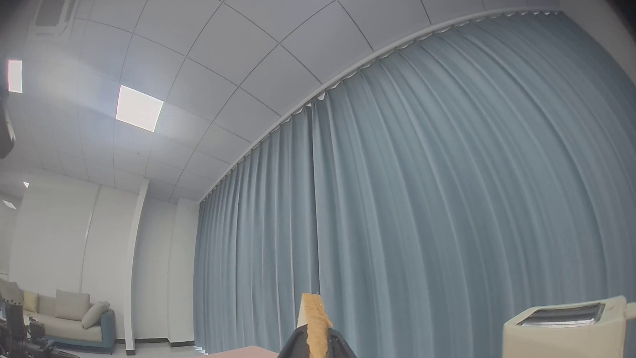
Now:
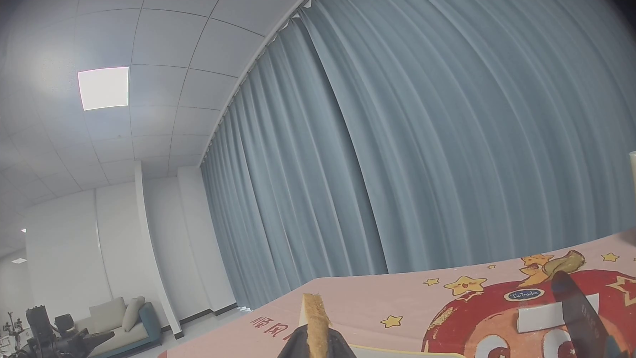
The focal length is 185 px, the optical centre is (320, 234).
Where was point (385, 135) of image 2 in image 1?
[344, 236]
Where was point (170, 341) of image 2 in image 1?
[121, 355]
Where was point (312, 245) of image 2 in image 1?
[271, 311]
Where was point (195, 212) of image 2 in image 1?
[181, 244]
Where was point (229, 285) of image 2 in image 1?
[192, 322]
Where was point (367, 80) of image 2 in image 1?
[341, 186]
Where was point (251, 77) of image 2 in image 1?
[262, 146]
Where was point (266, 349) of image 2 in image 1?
out of view
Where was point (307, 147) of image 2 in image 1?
[285, 227]
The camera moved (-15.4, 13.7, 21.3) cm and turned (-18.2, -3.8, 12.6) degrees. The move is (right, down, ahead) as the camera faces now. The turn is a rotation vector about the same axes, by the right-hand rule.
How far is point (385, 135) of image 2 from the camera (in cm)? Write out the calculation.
Same point in image 1: (344, 236)
Lens distortion: too large to triangulate
Depth ~ 85.6 cm
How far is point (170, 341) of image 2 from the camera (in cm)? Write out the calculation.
Same point in image 1: (121, 355)
Lens distortion: too large to triangulate
Depth ~ 190.0 cm
